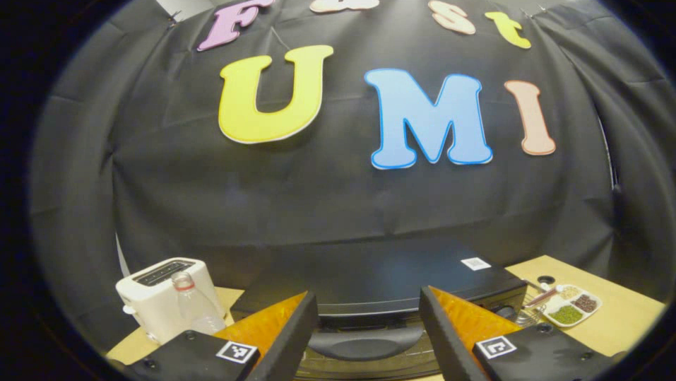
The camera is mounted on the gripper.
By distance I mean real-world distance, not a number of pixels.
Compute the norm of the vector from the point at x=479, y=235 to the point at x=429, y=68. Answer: That's roughly 0.589 m.
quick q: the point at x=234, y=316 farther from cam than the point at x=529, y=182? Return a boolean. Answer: false
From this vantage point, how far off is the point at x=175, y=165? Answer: I'd estimate 0.562 m.
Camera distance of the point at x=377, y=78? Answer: Looks like 0.559 m.
